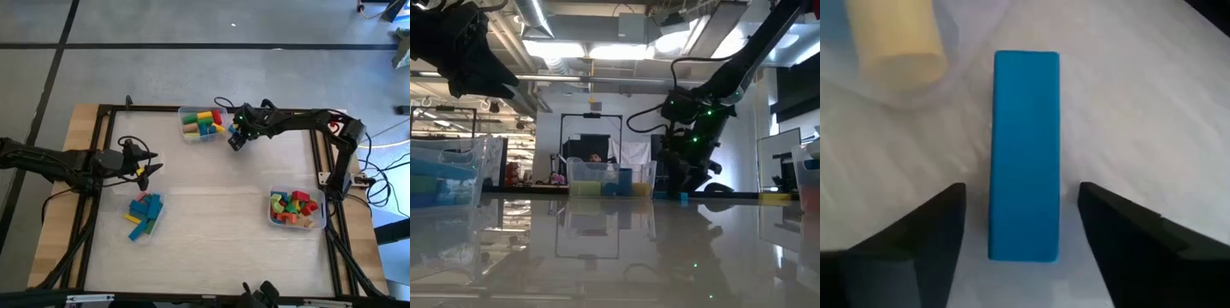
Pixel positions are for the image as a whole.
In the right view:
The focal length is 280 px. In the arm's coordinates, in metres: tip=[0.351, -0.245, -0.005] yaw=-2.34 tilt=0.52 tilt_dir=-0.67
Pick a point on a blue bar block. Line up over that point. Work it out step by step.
Blue bar block: pixel (1025, 154)
Going straight down, the gripper lands at: (1022, 202)
Error right in the picture ~ 0.000 m
Error up in the picture ~ 0.016 m
Picture right, in the arm's axes = (cos(yaw), sin(yaw)) = (cos(-2.34), sin(-2.34)) = (-0.696, -0.718)
Picture up, in the arm's axes = (-sin(yaw), cos(yaw)) = (0.718, -0.696)
Move = error right * picture right + error up * picture up = 0.000 * (-0.696, -0.718) + 0.016 * (0.718, -0.696) = (0.011, -0.011) m
Target = tip + move = (0.351, -0.245) + (0.011, -0.011) = (0.362, -0.256) m
Length of the move = sqrt(0.011**2 + (-0.011)**2) = 0.016 m
Lined up before moving (within 0.02 m)? 0.016 < 0.02, so yes
